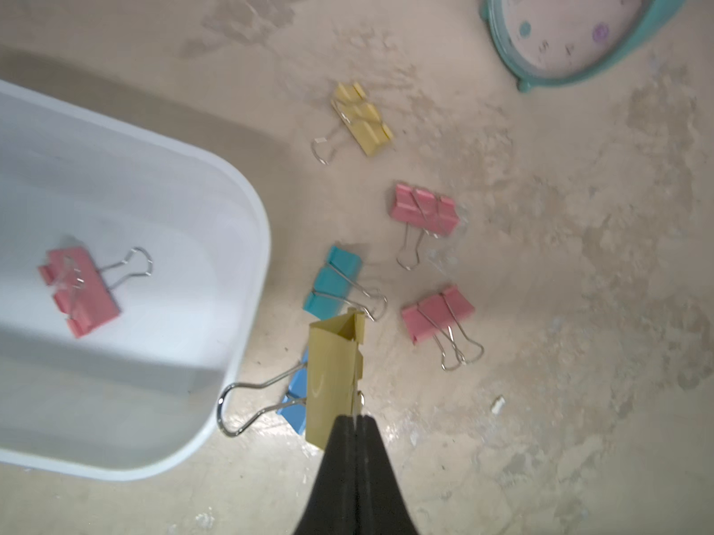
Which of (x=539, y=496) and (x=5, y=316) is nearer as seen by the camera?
(x=5, y=316)

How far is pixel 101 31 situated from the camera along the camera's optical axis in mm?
215

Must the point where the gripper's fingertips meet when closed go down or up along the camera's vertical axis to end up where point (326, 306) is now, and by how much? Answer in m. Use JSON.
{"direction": "up", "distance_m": 0.022}

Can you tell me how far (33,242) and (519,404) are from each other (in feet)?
1.261

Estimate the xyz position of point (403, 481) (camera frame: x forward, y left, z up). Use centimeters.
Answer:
(24.0, -3.7, -15.8)

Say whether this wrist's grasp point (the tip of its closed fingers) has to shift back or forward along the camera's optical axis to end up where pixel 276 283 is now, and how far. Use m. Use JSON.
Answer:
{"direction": "forward", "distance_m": 0.133}

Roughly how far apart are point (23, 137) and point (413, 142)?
0.919 feet

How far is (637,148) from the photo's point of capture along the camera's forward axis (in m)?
0.291

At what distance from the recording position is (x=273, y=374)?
0.226 metres

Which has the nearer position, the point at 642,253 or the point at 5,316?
the point at 5,316

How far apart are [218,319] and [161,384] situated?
2.13 inches

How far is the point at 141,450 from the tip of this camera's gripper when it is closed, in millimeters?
142

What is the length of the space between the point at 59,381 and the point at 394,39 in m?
0.339

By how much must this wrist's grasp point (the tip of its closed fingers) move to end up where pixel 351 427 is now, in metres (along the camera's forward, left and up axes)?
(-0.007, 0.001, 0.006)

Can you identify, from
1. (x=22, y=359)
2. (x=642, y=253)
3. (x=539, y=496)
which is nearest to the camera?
(x=22, y=359)

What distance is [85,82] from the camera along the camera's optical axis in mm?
212

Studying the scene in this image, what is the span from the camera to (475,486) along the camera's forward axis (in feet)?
0.822

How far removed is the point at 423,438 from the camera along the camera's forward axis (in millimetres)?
244

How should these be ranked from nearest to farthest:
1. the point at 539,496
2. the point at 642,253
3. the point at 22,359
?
the point at 22,359, the point at 539,496, the point at 642,253

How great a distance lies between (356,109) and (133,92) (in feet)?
0.538

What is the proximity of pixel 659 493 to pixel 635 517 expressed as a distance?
3.2 cm

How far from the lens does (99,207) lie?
0.685 ft

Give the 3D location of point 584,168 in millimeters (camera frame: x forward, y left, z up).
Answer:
(281, -211, 86)

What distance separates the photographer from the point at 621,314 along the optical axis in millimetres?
281

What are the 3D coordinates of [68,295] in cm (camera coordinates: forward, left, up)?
(20.0, 19.4, -1.8)

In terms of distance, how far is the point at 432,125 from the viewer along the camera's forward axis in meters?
0.257
